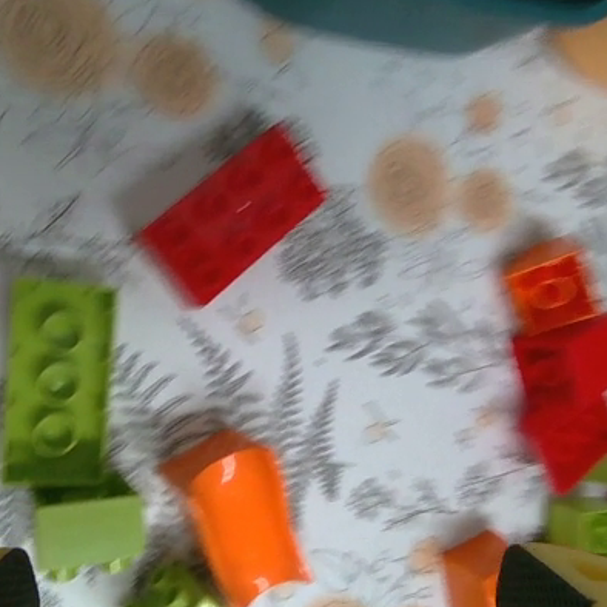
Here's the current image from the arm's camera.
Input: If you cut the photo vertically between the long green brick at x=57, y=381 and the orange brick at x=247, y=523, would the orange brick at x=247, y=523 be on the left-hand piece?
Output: no
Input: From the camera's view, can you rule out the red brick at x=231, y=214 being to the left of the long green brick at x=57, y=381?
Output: yes
